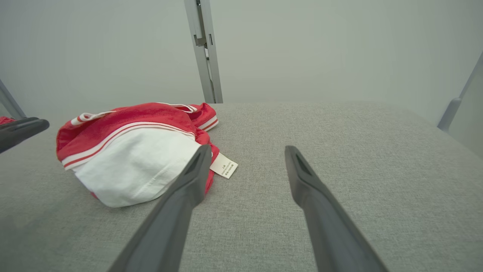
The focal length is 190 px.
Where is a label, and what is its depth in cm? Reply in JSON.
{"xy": [223, 165], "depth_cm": 25.7}
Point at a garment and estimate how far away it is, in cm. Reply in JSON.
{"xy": [132, 151], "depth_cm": 21.4}
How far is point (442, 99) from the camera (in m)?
0.693
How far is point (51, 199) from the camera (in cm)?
23.8
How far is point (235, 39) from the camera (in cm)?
65.1
